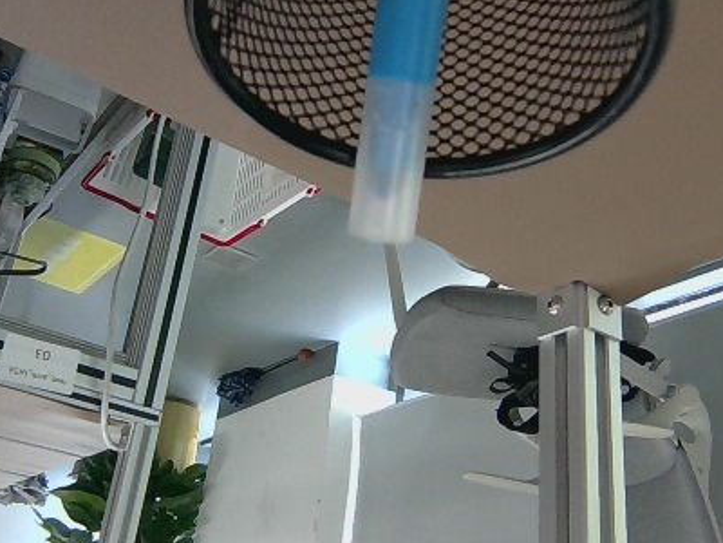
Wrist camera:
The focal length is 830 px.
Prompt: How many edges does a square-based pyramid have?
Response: A square-based pyramid has eight edges.

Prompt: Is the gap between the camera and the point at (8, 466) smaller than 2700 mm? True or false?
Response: true

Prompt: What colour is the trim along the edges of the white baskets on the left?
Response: Red

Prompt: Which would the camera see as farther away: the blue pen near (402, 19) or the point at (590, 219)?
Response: the point at (590, 219)

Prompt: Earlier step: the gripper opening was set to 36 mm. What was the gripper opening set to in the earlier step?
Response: The gripper opening was set to 36 mm.

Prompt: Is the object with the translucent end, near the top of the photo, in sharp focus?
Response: No, it looks blurry.

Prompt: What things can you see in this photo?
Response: There is a mesh container, a pen-like object with a translucent end, a tabletop, metal frame posts, a chair, a leafy plant and some baskets.

